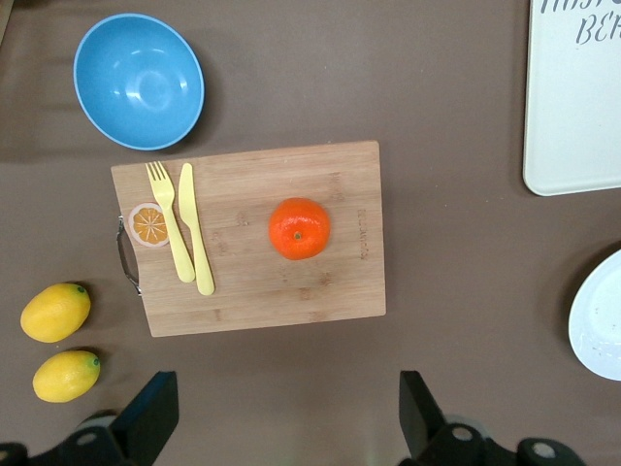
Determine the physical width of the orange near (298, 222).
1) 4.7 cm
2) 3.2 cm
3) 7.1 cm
3
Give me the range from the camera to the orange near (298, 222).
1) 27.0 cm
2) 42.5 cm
2
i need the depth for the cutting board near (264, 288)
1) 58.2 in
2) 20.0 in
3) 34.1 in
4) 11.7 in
2
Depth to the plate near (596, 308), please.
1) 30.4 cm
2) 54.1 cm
2
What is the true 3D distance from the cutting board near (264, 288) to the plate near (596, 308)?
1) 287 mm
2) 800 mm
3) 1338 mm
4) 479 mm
4
